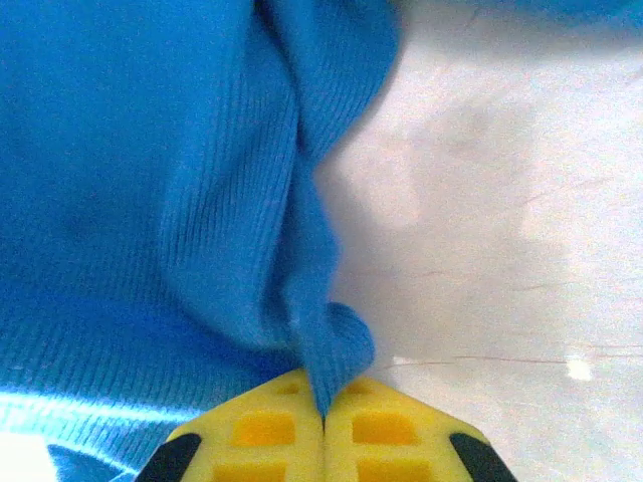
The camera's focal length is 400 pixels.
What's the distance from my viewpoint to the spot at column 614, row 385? Roughly 9cm.
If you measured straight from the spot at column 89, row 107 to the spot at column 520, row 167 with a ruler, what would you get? Roughly 12cm.
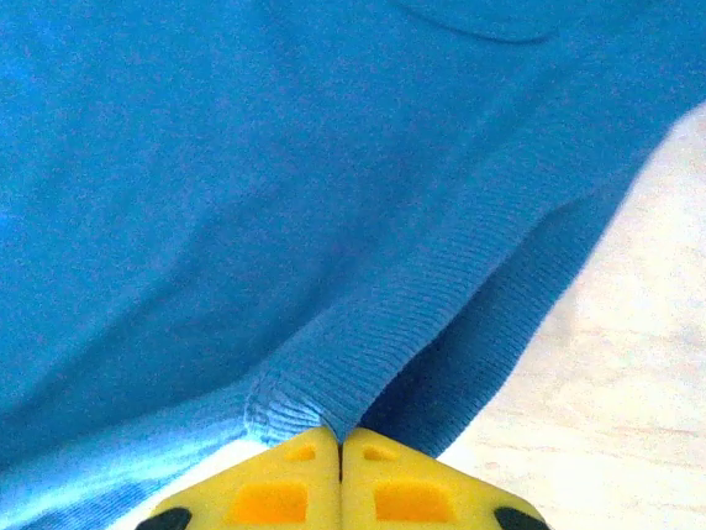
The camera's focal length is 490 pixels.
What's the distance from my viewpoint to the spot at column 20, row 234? Roughly 21cm.
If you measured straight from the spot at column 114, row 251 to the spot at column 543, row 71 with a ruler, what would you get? Roughly 18cm.
